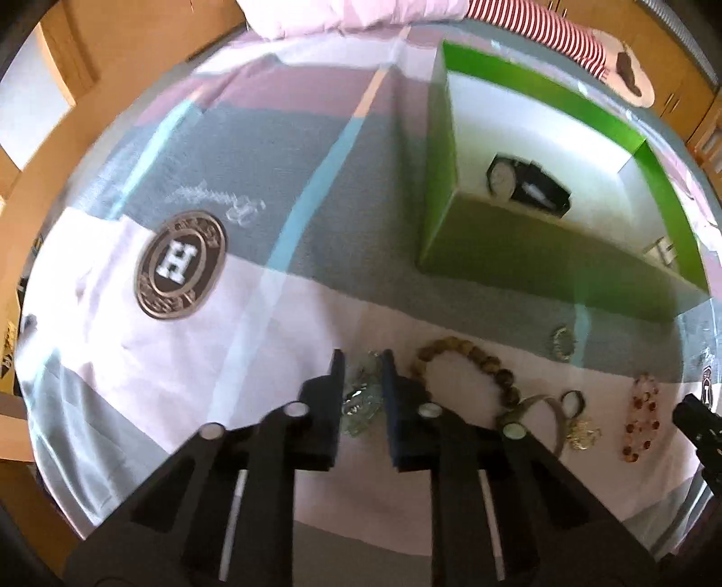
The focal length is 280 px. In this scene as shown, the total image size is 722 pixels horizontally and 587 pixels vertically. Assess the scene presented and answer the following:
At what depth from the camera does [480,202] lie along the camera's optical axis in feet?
0.289

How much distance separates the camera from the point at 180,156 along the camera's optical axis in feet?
0.626

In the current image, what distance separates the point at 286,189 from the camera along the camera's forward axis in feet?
0.567

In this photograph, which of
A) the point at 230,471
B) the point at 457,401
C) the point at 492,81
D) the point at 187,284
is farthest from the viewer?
the point at 492,81

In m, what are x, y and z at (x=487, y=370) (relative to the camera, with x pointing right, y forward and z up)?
(0.066, 0.129, -0.043)

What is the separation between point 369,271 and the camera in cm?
15.0

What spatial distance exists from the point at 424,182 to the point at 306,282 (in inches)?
4.07

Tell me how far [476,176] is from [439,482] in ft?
0.627

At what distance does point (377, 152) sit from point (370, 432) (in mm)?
180

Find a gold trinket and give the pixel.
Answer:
(584, 433)

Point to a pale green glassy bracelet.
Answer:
(361,399)

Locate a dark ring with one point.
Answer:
(573, 401)

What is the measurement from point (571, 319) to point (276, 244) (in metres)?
0.190

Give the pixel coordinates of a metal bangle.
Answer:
(544, 404)

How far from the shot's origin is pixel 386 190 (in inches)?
6.79

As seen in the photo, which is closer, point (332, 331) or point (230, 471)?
point (230, 471)

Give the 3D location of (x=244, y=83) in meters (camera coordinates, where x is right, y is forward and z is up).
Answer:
(-0.134, 0.237, 0.236)

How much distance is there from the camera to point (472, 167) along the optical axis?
18.3 centimetres

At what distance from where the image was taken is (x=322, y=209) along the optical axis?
0.166 m

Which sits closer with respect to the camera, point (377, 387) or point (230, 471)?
point (230, 471)

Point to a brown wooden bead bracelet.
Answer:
(469, 361)

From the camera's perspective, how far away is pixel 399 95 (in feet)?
0.731
